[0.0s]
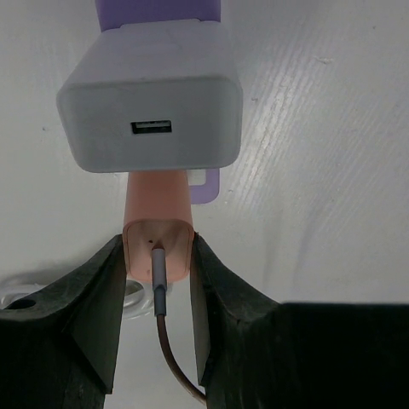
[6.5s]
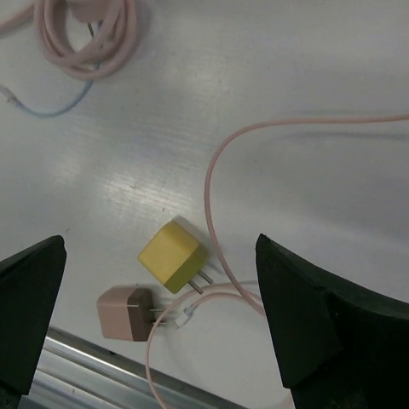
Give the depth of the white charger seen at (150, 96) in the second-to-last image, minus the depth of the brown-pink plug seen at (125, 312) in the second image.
-19.5 cm
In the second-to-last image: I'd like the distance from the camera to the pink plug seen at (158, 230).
about 13.3 cm
